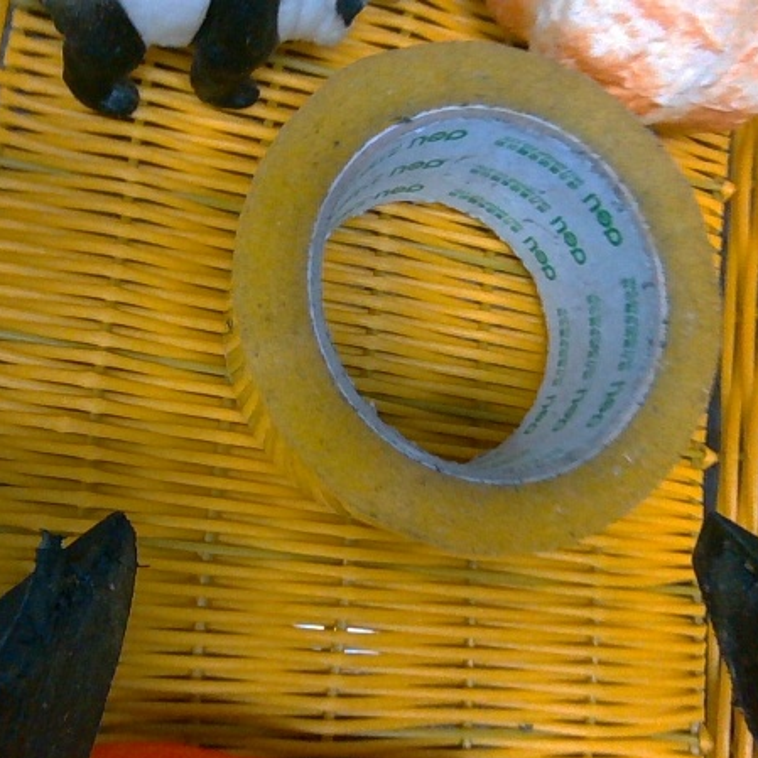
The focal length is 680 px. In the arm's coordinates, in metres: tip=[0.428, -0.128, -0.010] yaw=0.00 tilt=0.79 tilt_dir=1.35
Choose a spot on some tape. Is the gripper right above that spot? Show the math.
Tape: at (485, 130)
Spot straight below the gripper: (314, 556)
Error right in the picture ≈ 0.025 m
Error up in the picture ≈ 0.092 m
Picture right, in the arm's axes = (cos(yaw), sin(yaw)) = (cos(0.00), sin(0.00)) = (1.000, 0.000)
Picture up, in the arm's axes = (-sin(yaw), cos(yaw)) = (0.000, 1.000)
Move = error right × picture right + error up × picture up = 0.025 × (1.000, 0.000) + 0.092 × (0.000, 1.000) = (0.025, 0.092) m
Goal = tip + move = (0.428, -0.128) + (0.025, 0.092) = (0.453, -0.036) m
Distance to move = √(0.025² + 0.092²) = 0.095 m
Lined up (within 0.02 m)? 0.095 ≥ 0.02, so no
